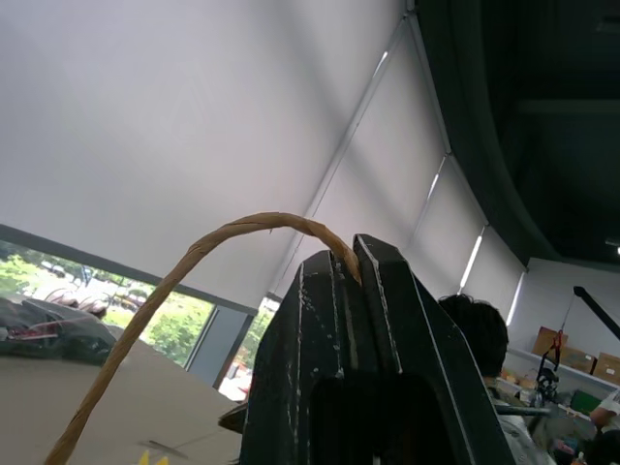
Say the depth of the point at [162, 175]. Give it in inches.
=> 40.3in
How much depth separates the point at [55, 344] from the point at [235, 132]? Give it in inches.
=> 25.8in
Is it the point at [330, 172] or the point at [119, 273] that's farther from the camera?
=> The point at [330, 172]
If you stretched a string from the point at [119, 273] straight to the point at [48, 50], how long would it be? Give it in inches.
=> 21.0in
What depth does the camera see the point at [48, 50] at? Give it in inches.
=> 28.9in
In the actual world, the point at [55, 344] is how far from the point at [162, 175]? Give it in inches.
=> 23.1in
How far is the point at [471, 356] from where the picture was taken? Give it in inches.
=> 2.4in
